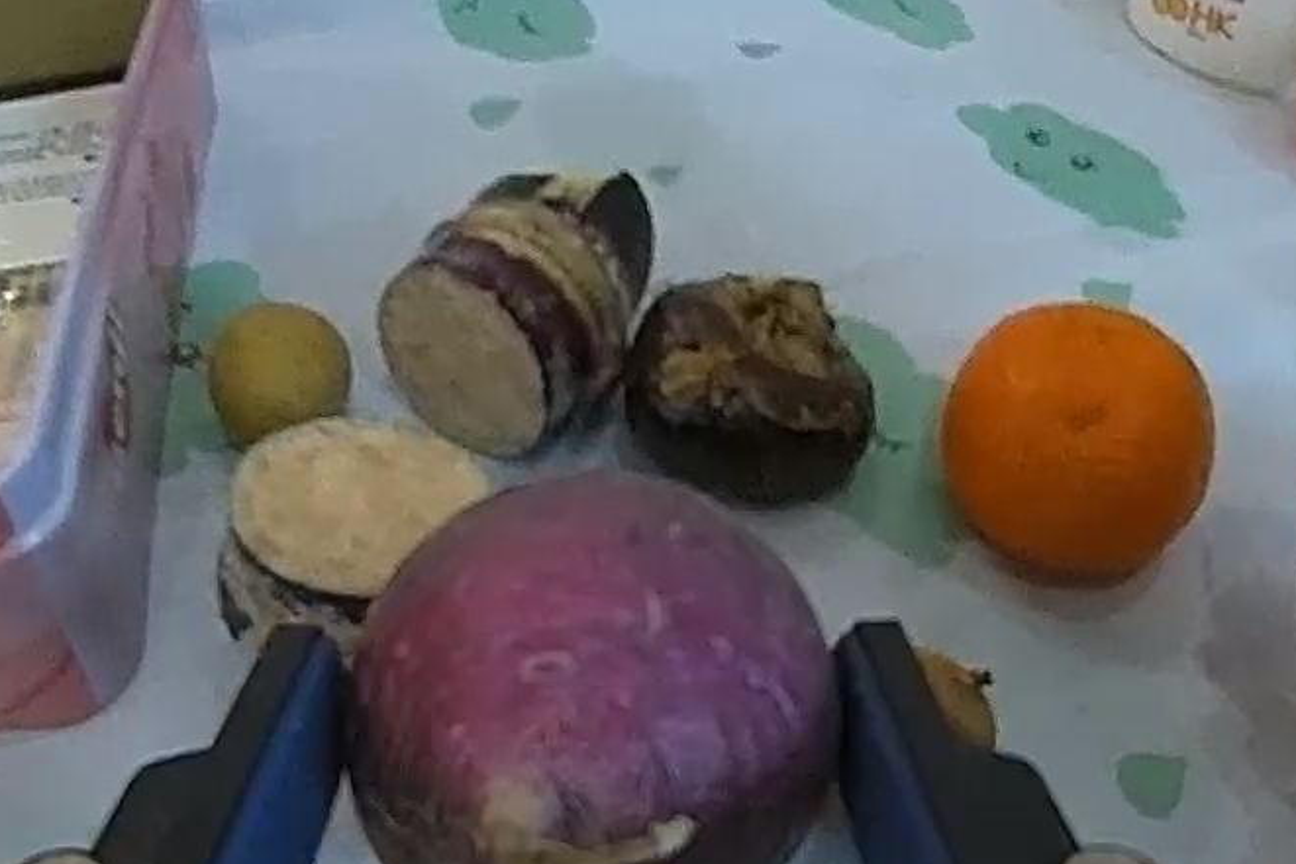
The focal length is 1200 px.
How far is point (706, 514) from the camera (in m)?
0.114
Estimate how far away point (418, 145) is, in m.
0.291
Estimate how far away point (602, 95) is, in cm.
31.2
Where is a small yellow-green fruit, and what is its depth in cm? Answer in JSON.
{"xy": [277, 365], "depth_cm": 20.0}
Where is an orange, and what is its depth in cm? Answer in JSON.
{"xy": [1071, 435], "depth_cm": 17.3}
